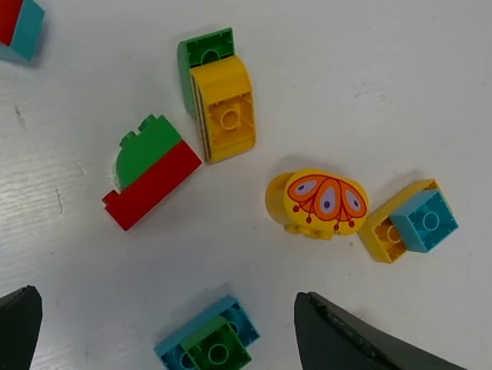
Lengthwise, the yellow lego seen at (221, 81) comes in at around 0.058 meters.
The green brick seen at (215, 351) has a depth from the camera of 0.290 meters.
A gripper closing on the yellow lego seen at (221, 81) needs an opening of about 0.034 meters.
